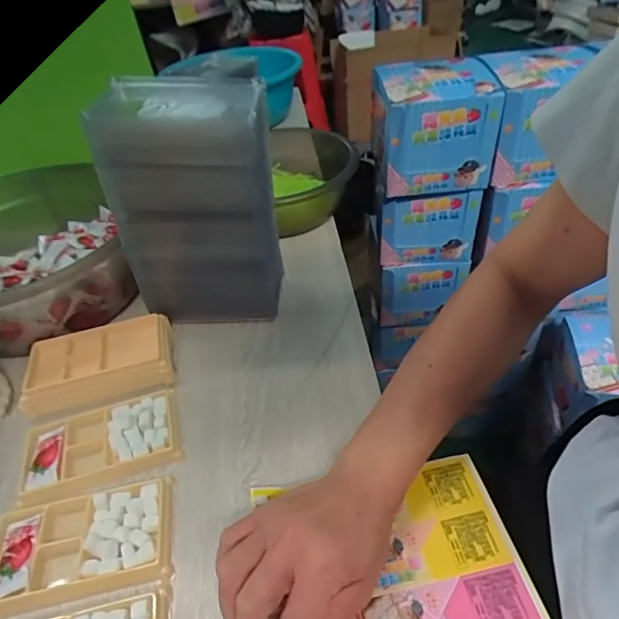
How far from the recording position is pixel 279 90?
36.55 inches

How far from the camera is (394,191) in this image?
0.691m

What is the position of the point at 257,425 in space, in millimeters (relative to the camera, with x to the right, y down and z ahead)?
(-47, 105, 434)

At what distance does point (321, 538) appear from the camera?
0.282m

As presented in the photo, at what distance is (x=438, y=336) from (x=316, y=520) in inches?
6.59

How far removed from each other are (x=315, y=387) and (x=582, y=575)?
0.251 m

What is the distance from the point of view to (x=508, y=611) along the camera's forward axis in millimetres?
299

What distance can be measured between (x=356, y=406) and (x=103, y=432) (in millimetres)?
231

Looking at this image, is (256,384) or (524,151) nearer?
(256,384)

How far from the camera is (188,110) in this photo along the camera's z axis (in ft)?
1.493

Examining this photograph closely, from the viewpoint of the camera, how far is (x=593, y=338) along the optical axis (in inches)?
33.00

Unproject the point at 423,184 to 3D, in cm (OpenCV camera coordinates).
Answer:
(16.2, -17.8, 68.4)

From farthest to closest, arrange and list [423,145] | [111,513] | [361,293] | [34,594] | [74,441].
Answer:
[361,293] → [423,145] → [74,441] → [111,513] → [34,594]

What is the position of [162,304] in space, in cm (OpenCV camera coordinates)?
(-15.7, -0.5, 51.5)

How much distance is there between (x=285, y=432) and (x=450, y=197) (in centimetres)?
45.2

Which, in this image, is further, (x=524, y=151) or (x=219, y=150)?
(x=524, y=151)

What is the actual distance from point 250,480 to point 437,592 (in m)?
0.160

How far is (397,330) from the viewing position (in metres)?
0.885

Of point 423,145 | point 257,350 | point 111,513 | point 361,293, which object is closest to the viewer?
point 111,513

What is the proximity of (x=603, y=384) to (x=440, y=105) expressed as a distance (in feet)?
1.543

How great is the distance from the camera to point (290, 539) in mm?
281

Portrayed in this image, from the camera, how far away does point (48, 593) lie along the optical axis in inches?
13.18

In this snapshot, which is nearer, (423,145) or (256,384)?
(256,384)
